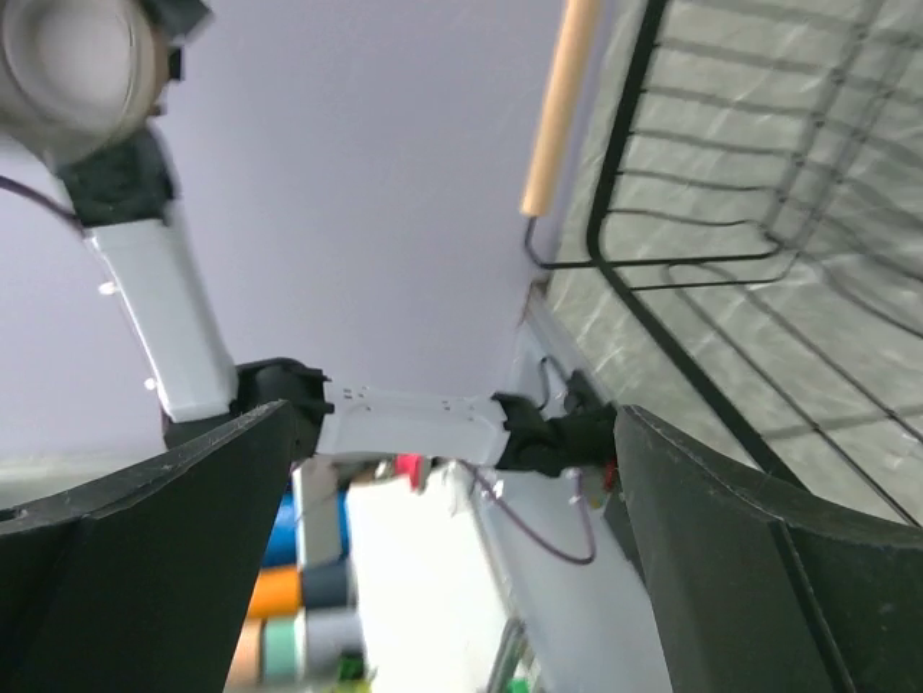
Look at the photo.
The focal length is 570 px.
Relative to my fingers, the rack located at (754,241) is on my right.
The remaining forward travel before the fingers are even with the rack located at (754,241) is 28 centimetres.
